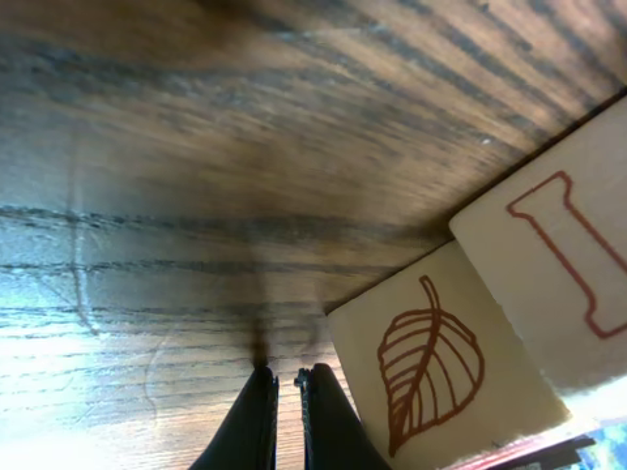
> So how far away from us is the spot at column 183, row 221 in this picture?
5.0 cm.
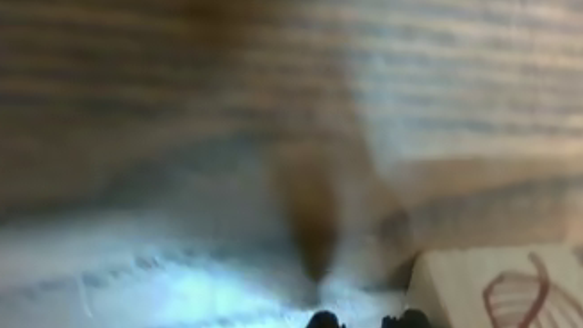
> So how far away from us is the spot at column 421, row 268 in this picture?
9.8 cm.
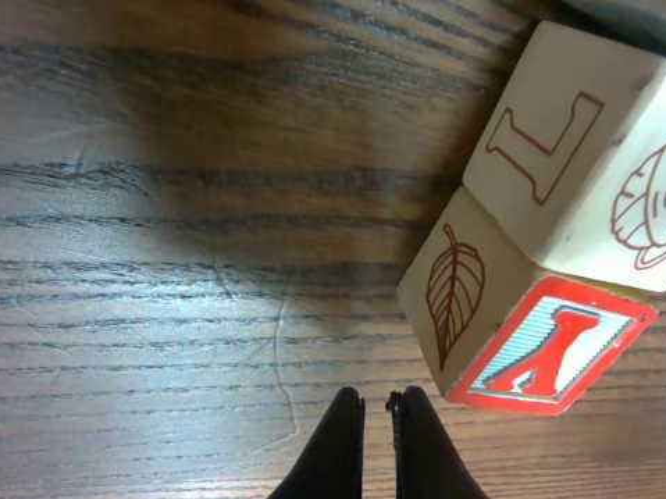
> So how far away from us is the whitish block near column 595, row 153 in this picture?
5.6 cm.
